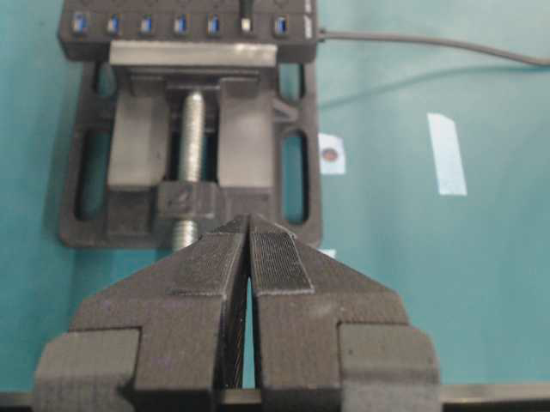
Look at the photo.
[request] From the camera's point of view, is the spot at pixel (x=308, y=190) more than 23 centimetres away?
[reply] Yes.
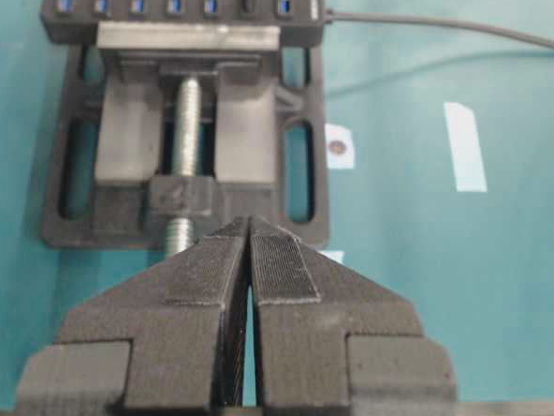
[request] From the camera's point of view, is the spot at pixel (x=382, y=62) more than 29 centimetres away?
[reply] Yes.
